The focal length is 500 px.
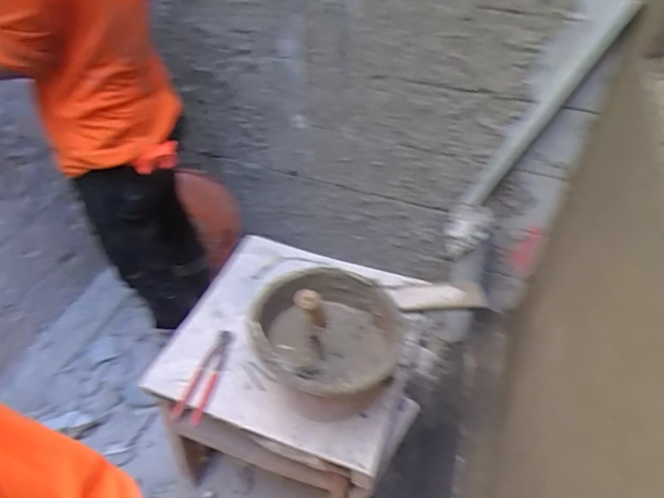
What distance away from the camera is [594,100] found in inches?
46.28

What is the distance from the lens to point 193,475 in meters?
1.378

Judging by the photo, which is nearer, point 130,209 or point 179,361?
point 179,361

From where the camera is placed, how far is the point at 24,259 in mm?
1496

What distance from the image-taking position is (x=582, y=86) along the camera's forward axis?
3.746 feet

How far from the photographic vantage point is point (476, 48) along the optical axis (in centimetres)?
122.5

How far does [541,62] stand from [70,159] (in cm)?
108.4

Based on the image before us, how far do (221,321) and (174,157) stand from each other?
375 millimetres

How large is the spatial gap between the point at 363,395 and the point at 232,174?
1.039 metres

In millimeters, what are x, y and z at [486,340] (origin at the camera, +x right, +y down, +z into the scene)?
(531, 316, 1728)

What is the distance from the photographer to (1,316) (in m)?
1.467

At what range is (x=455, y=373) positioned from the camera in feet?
5.363

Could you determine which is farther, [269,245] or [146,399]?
[146,399]

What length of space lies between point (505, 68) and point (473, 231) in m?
0.425

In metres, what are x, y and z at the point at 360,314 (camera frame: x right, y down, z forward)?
(0.056, 0.129, 0.976)

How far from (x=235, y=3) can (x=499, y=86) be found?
718 millimetres

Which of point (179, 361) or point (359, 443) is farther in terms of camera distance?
point (179, 361)

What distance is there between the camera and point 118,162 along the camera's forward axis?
3.533 feet

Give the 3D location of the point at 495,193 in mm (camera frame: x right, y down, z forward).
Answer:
(453, -153, 1394)

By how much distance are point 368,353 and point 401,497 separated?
68.0 centimetres

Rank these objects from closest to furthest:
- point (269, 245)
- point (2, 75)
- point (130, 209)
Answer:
point (2, 75)
point (130, 209)
point (269, 245)

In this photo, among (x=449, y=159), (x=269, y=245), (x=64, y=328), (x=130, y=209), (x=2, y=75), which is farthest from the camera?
(x=64, y=328)

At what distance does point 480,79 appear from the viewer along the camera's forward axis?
1.253 metres
